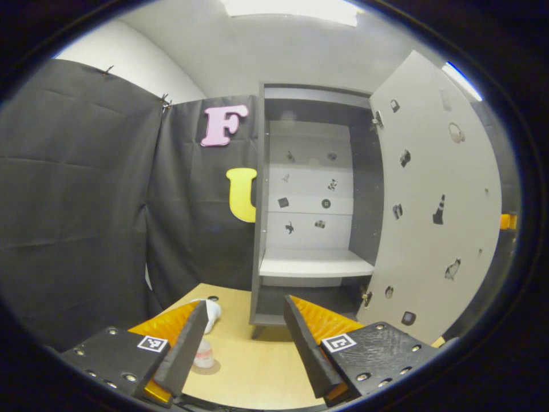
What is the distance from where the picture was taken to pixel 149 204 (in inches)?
37.31

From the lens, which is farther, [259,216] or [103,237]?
[103,237]

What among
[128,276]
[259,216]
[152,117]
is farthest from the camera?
[152,117]

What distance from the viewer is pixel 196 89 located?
1990mm

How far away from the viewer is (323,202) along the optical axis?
788mm

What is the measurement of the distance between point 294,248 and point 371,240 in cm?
35.3

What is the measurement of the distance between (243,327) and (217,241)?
1.799 ft

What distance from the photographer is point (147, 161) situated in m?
0.929

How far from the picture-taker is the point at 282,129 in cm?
78.8

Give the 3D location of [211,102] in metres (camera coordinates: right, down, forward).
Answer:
(-0.407, -0.836, 1.044)

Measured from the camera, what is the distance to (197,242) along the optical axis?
974mm

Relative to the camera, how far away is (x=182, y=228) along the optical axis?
97.2 cm

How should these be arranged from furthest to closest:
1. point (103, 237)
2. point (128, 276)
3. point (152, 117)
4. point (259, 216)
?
point (152, 117)
point (128, 276)
point (103, 237)
point (259, 216)

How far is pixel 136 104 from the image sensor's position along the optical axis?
0.782 m

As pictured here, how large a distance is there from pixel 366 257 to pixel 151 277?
128.3 centimetres

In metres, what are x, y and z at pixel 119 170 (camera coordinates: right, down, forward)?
(-0.856, -0.237, 0.738)

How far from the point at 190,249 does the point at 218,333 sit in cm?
60.8

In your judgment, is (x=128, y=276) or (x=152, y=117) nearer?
(x=128, y=276)

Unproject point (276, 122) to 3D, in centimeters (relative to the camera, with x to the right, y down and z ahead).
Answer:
(2.3, -45.1, 78.8)

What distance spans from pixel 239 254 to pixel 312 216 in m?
0.467

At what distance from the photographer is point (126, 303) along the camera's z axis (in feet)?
2.199

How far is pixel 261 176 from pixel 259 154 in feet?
0.224

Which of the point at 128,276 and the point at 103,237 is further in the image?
the point at 128,276
